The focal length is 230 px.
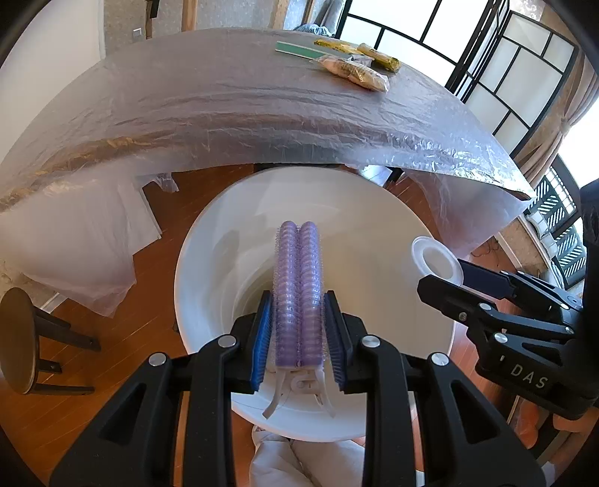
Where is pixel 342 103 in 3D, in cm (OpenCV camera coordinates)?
(3.3, -10.4, 14.5)

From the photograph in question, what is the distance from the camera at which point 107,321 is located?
1.814 feet

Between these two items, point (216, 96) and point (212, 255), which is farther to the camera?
point (212, 255)

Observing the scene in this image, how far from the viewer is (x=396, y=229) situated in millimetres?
244

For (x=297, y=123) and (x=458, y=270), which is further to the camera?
(x=458, y=270)

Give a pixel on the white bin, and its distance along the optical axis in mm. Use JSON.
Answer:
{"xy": [210, 270], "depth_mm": 205}

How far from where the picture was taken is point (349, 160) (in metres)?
0.130

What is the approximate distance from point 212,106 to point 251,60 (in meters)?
0.114

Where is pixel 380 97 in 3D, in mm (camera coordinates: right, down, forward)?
(78, -137, 173)

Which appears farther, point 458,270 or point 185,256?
point 185,256

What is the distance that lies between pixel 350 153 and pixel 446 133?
13.6cm

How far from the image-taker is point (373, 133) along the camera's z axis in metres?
0.132

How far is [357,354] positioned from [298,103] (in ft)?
0.480

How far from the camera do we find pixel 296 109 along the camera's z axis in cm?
12.7

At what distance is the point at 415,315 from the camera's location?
0.233 meters

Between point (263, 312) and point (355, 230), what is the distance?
19.3 centimetres

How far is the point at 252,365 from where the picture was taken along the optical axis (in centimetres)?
7.0

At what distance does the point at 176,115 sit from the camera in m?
0.106
